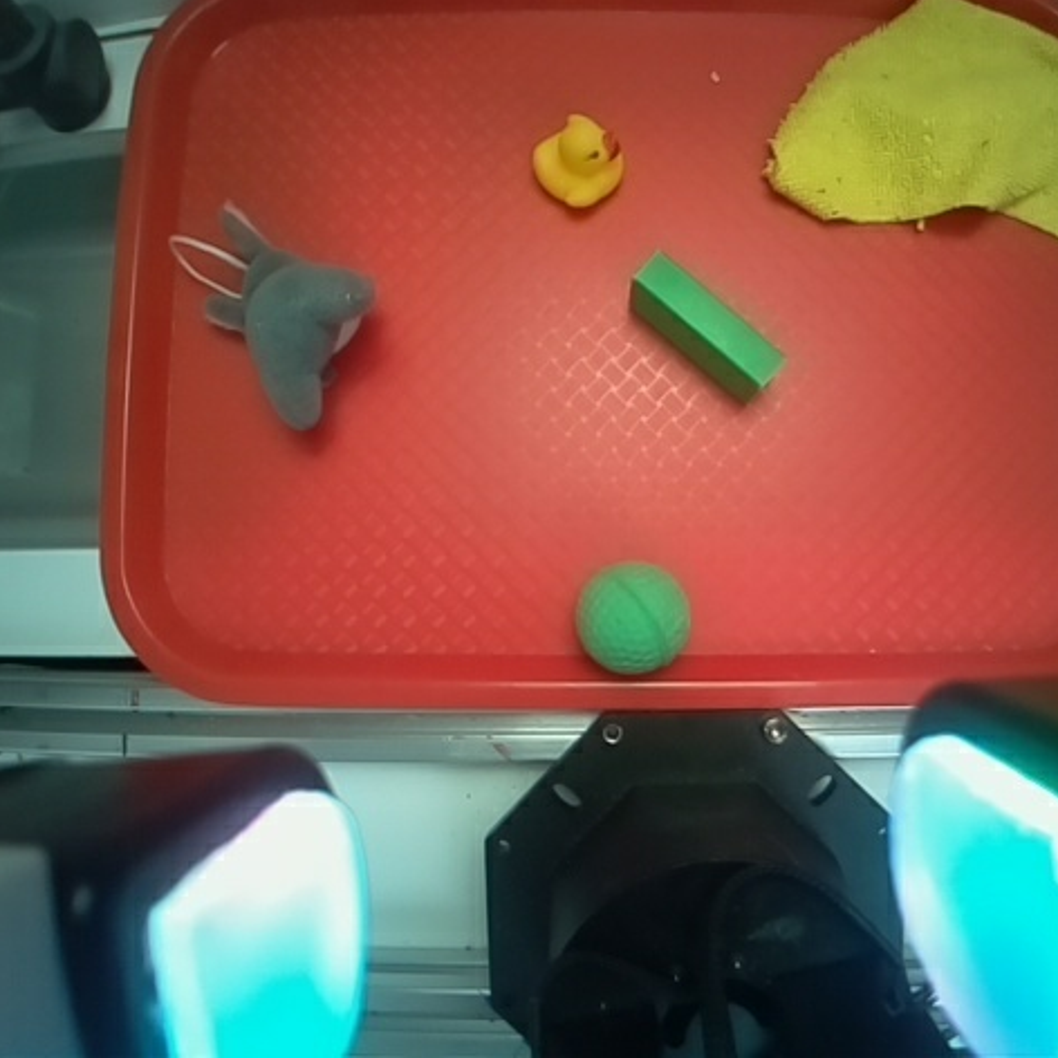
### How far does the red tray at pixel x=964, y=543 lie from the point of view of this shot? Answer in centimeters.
28.2 cm.

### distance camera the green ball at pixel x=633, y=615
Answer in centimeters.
24.6 cm.

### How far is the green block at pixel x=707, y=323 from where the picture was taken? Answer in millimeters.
256 mm.

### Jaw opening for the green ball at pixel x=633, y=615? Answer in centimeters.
3.8 cm.

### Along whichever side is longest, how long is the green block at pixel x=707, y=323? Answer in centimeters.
6.0 cm.

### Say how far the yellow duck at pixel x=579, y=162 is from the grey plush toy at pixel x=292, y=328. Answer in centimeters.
12.0 cm.

